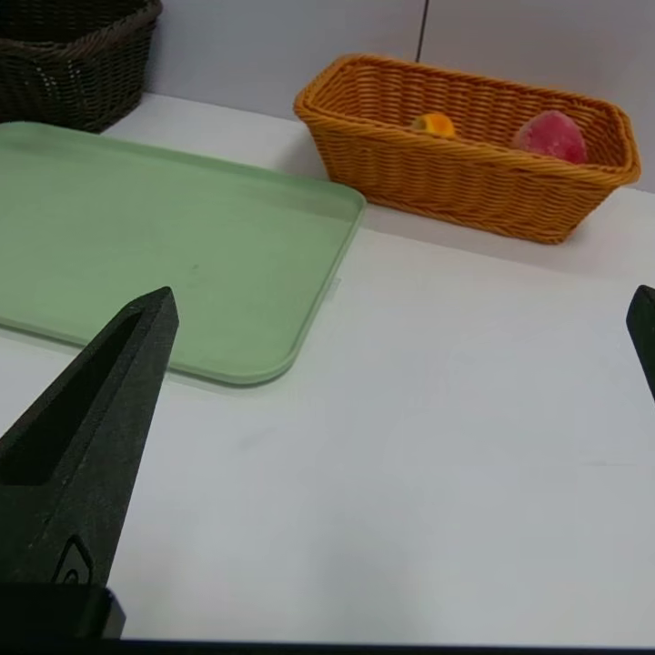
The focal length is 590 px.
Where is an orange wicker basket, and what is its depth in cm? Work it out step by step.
Location: (500, 189)
Opposite edges: (297, 116), (630, 182)
Span in pixels = √((630 − 297)² + (182 − 116)²) = 339 px
Actual span ≈ 26.9 cm
Depth = focal length × actual span ÷ span in pixels = 590 × 26.9 ÷ 339 = 46.8 cm
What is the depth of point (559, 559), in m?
0.297
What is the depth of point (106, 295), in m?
0.417
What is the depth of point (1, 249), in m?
0.444
